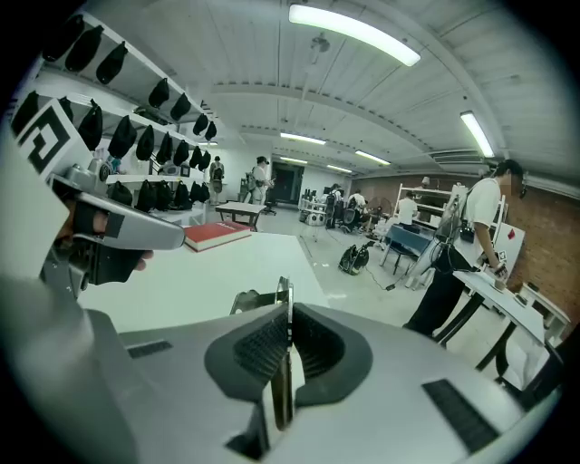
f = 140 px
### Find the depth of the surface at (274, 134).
3.5 m

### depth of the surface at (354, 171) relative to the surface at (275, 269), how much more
4.3 m

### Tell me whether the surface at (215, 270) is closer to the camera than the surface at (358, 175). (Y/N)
Y

